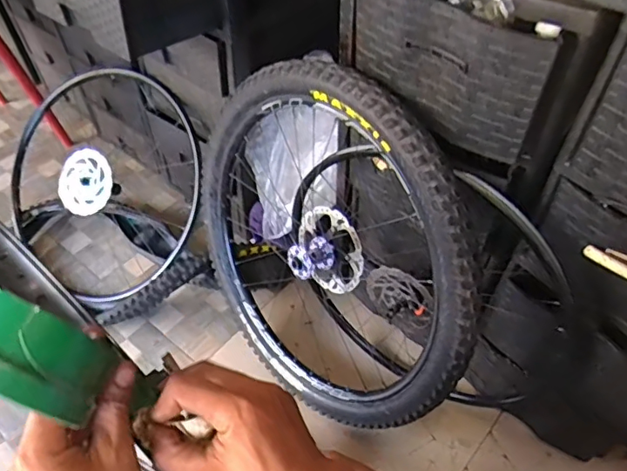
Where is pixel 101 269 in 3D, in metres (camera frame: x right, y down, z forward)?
(-0.576, 0.096, 1.417)

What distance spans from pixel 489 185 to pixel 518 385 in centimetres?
44.6

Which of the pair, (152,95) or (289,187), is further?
(152,95)

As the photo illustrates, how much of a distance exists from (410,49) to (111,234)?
1104 mm

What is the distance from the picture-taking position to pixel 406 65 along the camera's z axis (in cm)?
77.4

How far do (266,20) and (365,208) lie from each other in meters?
0.506

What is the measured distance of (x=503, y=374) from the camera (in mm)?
1015

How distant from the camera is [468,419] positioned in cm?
111.7

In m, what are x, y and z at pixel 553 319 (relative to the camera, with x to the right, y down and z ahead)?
(0.387, 0.137, 0.844)

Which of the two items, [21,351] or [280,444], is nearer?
[21,351]

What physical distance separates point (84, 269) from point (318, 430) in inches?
30.80

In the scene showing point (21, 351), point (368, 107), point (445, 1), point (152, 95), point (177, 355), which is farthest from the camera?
point (152, 95)

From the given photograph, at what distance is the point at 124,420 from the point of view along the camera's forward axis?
33.4cm

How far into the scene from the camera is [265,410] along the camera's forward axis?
341 millimetres

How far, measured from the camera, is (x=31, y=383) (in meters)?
0.275

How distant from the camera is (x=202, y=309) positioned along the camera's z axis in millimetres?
1348

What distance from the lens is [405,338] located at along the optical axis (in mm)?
1207

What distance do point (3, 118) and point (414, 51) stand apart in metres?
1.707

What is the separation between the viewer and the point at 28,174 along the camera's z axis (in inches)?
63.42

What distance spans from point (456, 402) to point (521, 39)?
0.778 metres

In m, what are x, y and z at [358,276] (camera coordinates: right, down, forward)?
(0.085, 0.079, 0.994)

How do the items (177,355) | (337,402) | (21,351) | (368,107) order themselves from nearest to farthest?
1. (21,351)
2. (368,107)
3. (337,402)
4. (177,355)

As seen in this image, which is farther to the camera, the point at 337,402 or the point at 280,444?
the point at 337,402
